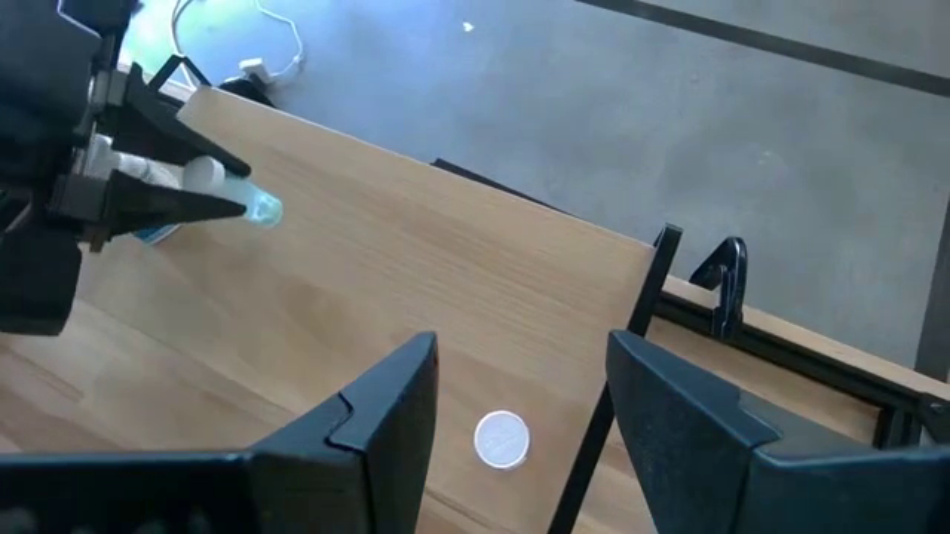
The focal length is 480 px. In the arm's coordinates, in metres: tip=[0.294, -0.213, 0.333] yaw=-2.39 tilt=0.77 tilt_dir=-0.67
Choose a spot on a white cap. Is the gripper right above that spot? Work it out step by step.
White cap: pixel (502, 436)
Spot straight below the gripper: (546, 422)
Gap right in the image ~ -0.020 m
Gap up in the image ~ -0.011 m
Image right, in the arm's axes = (cos(yaw), sin(yaw)) = (cos(-2.39), sin(-2.39)) = (-0.731, -0.683)
Image up, in the arm's axes = (-sin(yaw), cos(yaw)) = (0.683, -0.731)
Move = gap right * image right + gap up * image up = -0.020 * (-0.731, -0.683) + (-0.011) * (0.683, -0.731) = (0.007, 0.022) m
Target = tip + move = (0.294, -0.213) + (0.007, 0.022) = (0.301, -0.191) m
Distance to move = sqrt(0.007**2 + 0.022**2) = 0.023 m
Lined up (within 0.02 m)? 0.023 >= 0.02, so no
